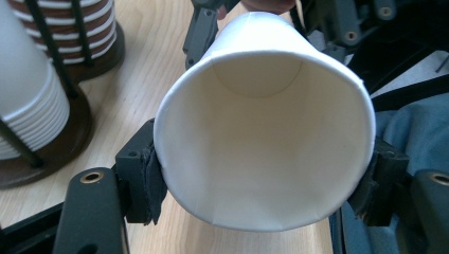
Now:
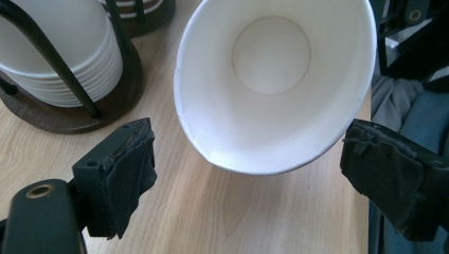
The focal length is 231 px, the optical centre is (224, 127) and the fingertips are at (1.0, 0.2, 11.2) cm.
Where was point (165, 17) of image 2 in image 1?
[115, 60]
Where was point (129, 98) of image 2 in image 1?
[77, 144]
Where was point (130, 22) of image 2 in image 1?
[77, 67]
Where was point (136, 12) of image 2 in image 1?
[83, 57]
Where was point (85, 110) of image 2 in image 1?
[23, 161]
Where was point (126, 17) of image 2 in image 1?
[72, 62]
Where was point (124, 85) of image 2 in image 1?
[70, 130]
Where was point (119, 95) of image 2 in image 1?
[64, 142]
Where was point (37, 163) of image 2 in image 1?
out of view
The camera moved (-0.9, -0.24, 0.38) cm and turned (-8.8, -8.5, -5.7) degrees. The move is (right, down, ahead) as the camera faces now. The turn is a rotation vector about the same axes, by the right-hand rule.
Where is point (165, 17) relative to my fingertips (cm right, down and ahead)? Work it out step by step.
In image 1: (115, 60)
Lens distortion: small
Corrected for the turn = (115, 60) rotated by (8.8, 8.5, 5.7) degrees = (158, 15)
Disparity in x = 158 − 165 = -7 px, too small to triangulate
Estimated depth ≈ 23.3 cm
Right of the camera = (x − centre x) × depth ÷ focal length = (165 − 224) × 23.3 ÷ 231 = -6.0 cm
Down from the camera = (y − centre y) × depth ÷ focal length = (17 − 127) × 23.3 ÷ 231 = -11.1 cm
Offset = (right, down, depth) − fingertips = (-6.0, -11.1, 23.3) − (1.0, 0.2, 11.2) = (-7.0, -11.3, 12.1) cm
Would closing now pinch that exact spot? no
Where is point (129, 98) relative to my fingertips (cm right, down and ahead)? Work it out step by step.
In image 1: (77, 144)
Lens distortion: small
Corrected for the turn = (77, 144) rotated by (8.8, 8.5, 5.7) degrees = (122, 96)
Disparity in x = 122 − 129 = -7 px, too small to triangulate
Estimated depth ≈ 19.4 cm
Right of the camera = (x − centre x) × depth ÷ focal length = (129 − 224) × 19.4 ÷ 231 = -8.0 cm
Down from the camera = (y − centre y) × depth ÷ focal length = (98 − 127) × 19.4 ÷ 231 = -2.4 cm
Offset = (right, down, depth) − fingertips = (-8.0, -2.4, 19.4) − (1.0, 0.2, 11.2) = (-9.0, -2.6, 8.2) cm
Would closing now pinch that exact spot? no
